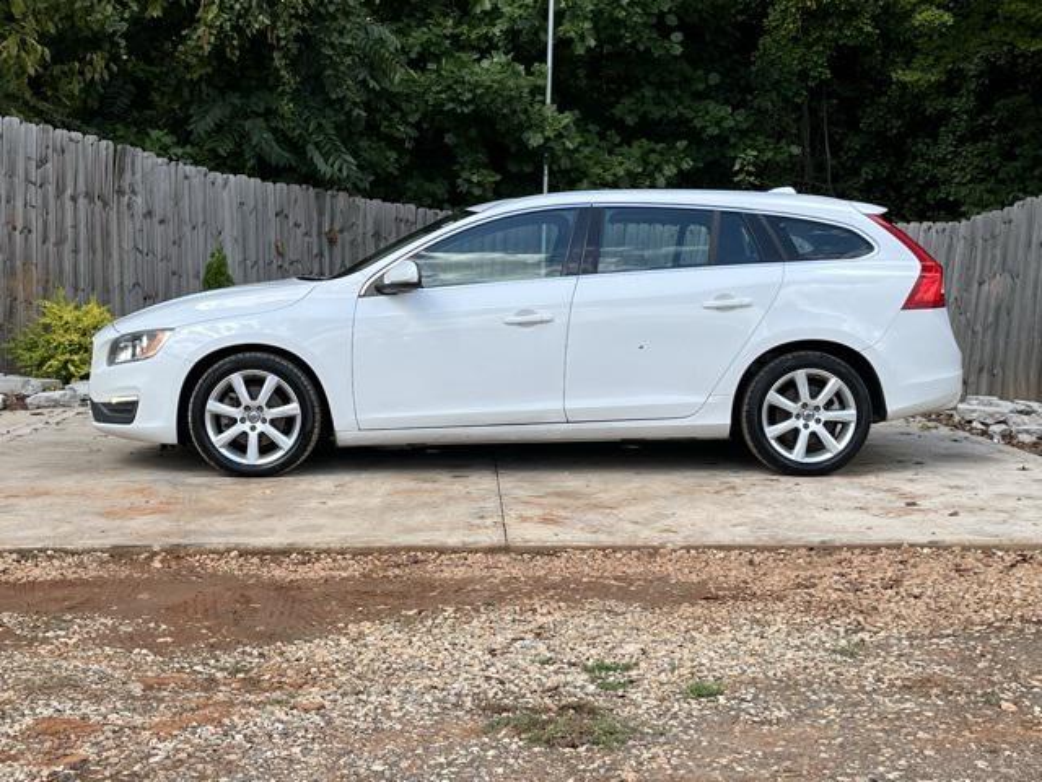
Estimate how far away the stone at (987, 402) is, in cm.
1051.6
